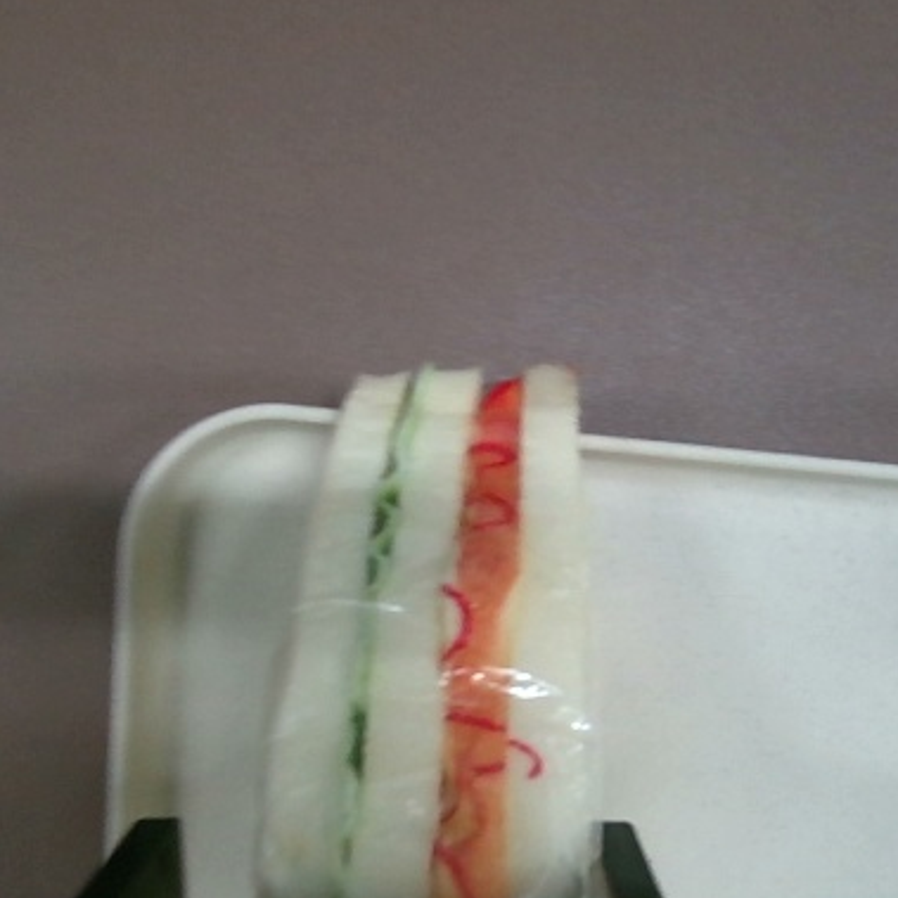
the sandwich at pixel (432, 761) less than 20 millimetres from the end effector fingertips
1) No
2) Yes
1) No

